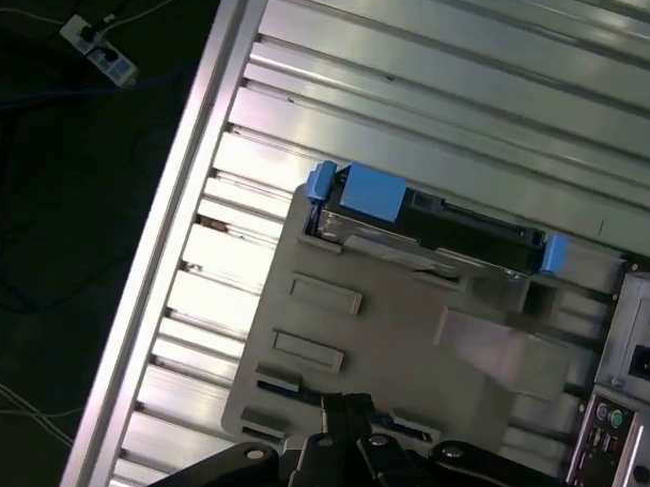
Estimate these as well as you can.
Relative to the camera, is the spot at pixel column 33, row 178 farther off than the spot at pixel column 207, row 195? Yes
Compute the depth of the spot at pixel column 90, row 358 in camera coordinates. 115cm
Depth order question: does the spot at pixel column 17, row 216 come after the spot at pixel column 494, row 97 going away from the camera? Yes
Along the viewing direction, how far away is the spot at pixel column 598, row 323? 35cm
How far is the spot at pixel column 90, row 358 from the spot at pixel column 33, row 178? 52cm
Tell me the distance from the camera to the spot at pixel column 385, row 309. 33cm
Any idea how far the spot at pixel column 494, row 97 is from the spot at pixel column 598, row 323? 20cm
